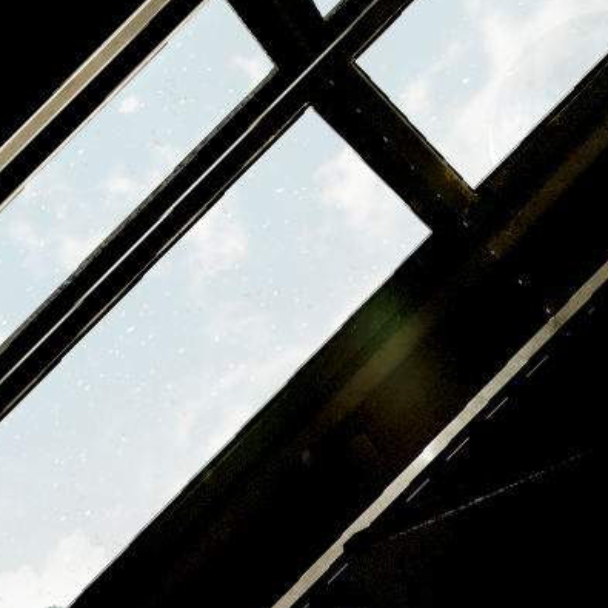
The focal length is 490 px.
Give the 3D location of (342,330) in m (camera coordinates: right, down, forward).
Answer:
(0.14, 0.08, 1.67)

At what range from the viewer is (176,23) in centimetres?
122

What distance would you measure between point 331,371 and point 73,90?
1.09 metres

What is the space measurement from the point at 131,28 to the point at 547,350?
1.61m

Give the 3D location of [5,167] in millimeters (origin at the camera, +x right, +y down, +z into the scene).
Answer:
(-702, -336, 1267)

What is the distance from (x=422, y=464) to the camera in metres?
1.78

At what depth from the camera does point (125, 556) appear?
1.83 m

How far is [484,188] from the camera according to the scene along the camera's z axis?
157cm

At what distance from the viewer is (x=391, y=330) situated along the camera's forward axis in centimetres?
167

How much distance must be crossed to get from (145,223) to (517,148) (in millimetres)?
1227

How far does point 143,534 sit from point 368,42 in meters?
1.77

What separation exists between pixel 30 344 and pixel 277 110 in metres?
1.04

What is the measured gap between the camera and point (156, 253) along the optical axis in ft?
5.28

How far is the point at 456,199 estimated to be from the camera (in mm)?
1577

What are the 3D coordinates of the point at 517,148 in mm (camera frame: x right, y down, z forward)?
(726, -526, 1542)

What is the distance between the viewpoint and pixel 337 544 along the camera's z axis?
6.03 feet

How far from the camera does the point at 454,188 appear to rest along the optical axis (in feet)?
5.15

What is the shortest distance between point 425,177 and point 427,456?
985mm
